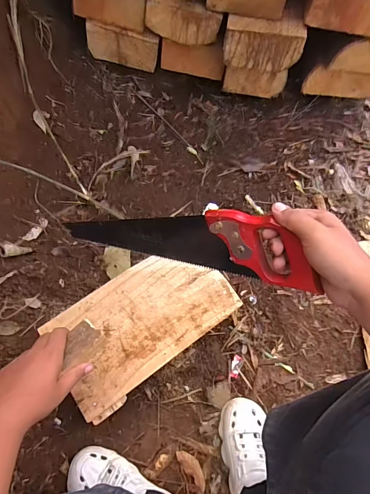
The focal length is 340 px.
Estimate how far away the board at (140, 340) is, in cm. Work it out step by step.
Edges: (72, 396), (233, 289)
Real size ≈ 38.8 cm
Apparent size = sqrt((233 - 72)^2 + (396 - 289)^2) = 193 px
Distance from the camera = focal length * real size / apparent size = 340 * 38.8 / 193 = 68.4 cm
